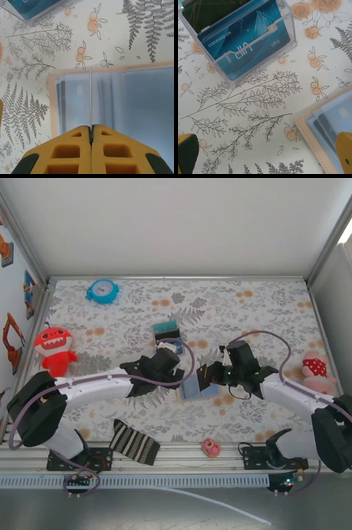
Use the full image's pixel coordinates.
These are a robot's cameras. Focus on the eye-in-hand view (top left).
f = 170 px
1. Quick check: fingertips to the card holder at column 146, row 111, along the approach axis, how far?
1.7 inches
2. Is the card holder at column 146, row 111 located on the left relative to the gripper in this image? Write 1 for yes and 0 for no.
0
